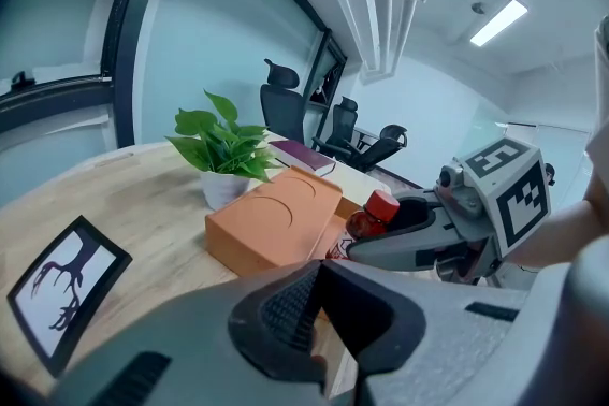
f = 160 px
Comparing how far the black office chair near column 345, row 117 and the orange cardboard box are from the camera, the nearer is the orange cardboard box.
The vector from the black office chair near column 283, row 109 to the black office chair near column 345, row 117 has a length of 158.0 centimetres.
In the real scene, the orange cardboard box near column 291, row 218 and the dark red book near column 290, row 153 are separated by 34.7 centimetres, point to point.
